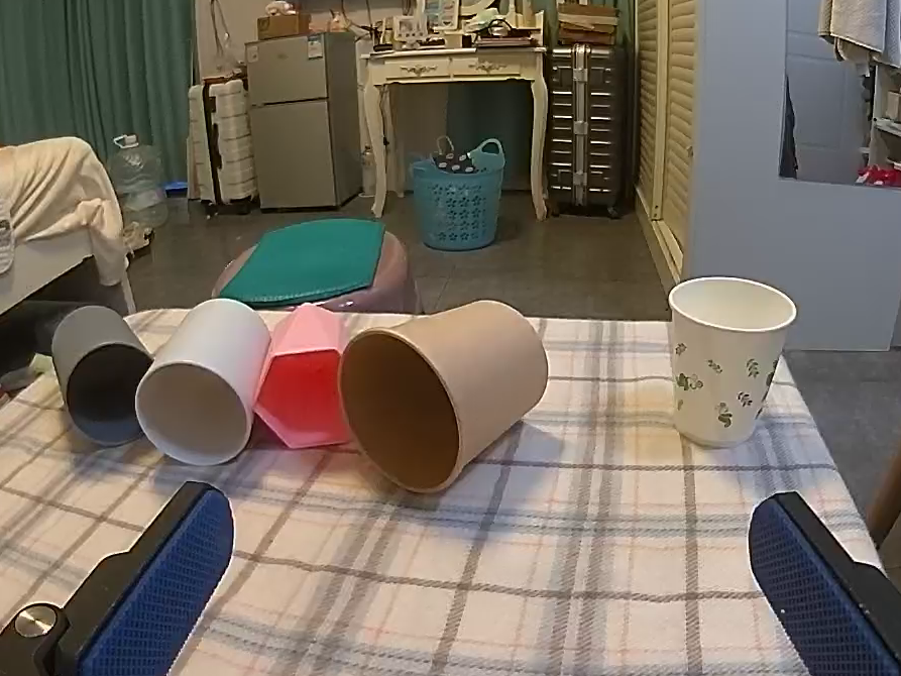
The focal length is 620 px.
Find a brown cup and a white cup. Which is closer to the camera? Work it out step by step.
Brown cup: at (413, 423), depth ≈ 35.6 cm
White cup: at (726, 331), depth ≈ 30.0 cm
Compare the depths: 30.0 < 35.6
Answer: white cup
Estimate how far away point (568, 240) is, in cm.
229.6
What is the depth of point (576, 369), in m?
0.424
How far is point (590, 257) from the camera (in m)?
2.138
